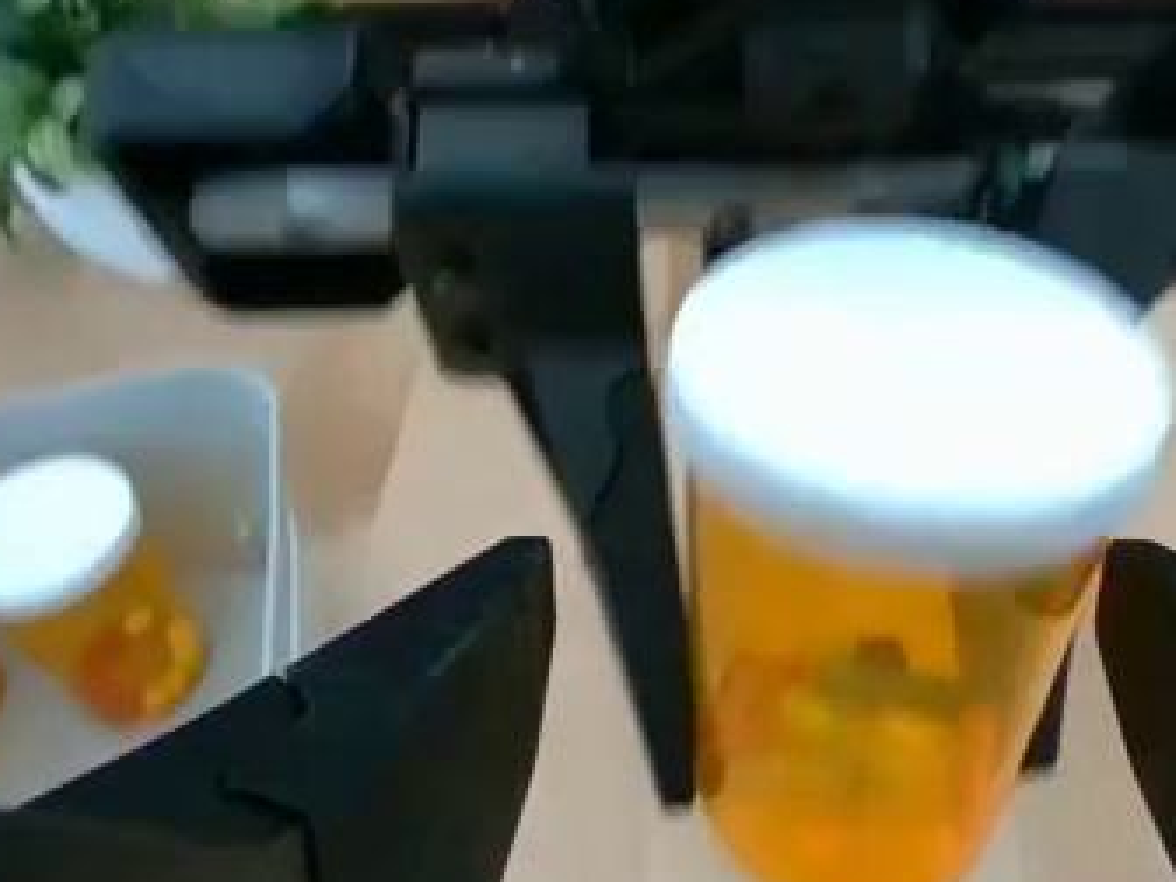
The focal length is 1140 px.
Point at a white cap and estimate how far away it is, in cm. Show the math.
Pixel: (925, 386)
Edge pixels: (668, 365), (1169, 423)
Size in pixels = √((1169 − 668)² + (423 − 365)²) = 504 px
Actual size ≈ 4.3 cm
Depth = focal length × actual size / size in pixels = 1140 × 4.3 / 504 = 9.7 cm
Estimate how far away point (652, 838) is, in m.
0.288
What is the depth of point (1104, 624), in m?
0.105
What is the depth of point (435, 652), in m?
0.078
